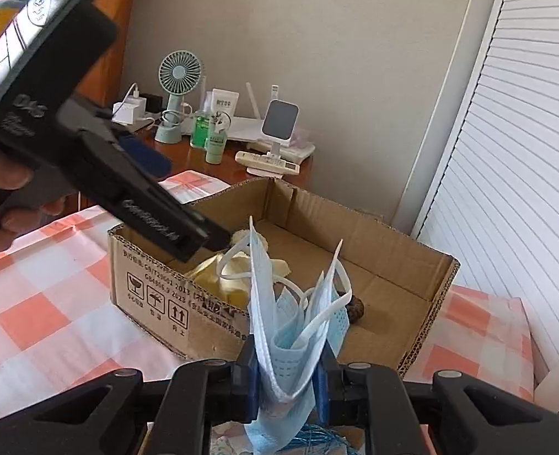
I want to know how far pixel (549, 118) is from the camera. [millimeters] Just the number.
540
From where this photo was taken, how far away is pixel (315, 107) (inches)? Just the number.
41.3
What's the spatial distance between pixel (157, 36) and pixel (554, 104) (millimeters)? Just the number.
952
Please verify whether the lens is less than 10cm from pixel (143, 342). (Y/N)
N.
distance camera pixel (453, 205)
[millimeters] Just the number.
893
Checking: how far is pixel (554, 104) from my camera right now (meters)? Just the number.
0.532
